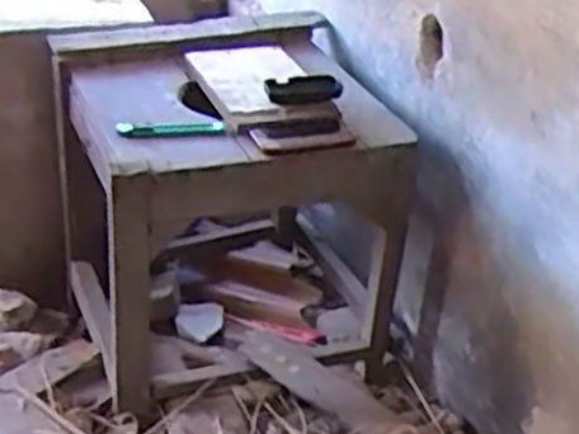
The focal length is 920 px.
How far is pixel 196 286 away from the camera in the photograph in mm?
1740

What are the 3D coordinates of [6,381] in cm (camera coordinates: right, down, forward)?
(-42.5, 24.8, 141.9)

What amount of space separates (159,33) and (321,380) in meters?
0.634

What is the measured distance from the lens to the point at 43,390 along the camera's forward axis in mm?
1397

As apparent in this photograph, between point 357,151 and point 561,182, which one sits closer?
point 561,182

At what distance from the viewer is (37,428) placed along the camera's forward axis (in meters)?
1.352

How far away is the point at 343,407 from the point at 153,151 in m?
0.455

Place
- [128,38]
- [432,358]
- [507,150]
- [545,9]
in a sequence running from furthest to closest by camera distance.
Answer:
1. [128,38]
2. [432,358]
3. [507,150]
4. [545,9]

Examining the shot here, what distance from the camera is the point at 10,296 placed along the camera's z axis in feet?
5.386

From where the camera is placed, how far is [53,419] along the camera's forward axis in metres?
1.354

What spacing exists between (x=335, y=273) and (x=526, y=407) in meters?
0.648

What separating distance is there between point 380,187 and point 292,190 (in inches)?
4.97

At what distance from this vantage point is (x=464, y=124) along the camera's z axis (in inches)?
47.99

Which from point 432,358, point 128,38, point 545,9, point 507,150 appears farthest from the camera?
point 128,38

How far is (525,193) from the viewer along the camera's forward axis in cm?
114.9

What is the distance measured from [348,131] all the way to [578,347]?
0.461 m

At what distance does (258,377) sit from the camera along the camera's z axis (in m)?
1.440

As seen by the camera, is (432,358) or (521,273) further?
(432,358)

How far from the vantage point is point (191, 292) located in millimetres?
1733

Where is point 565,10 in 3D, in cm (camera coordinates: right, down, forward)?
(31.4, -23.5, 102.7)

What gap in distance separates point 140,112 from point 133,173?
0.790 ft

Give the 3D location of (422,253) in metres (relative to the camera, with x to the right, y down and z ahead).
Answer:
(0.203, 0.056, 1.402)

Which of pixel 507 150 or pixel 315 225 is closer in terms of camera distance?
pixel 507 150
